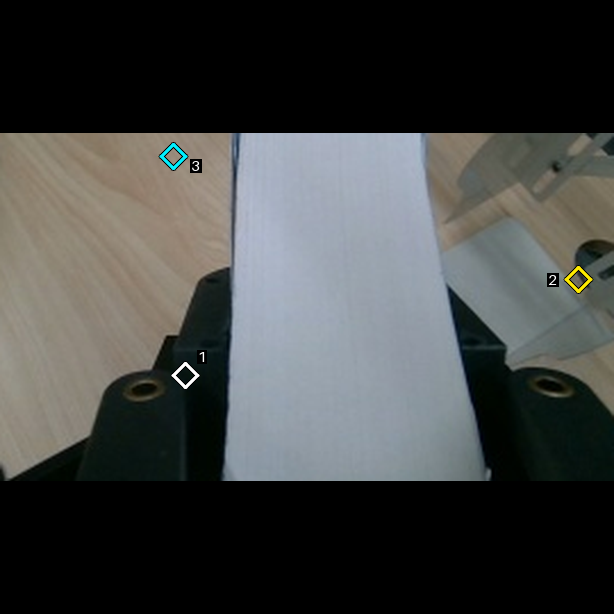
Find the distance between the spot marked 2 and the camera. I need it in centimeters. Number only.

37.9

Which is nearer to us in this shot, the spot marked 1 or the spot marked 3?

spot marked 1

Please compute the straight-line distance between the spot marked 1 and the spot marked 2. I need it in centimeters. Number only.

37.6

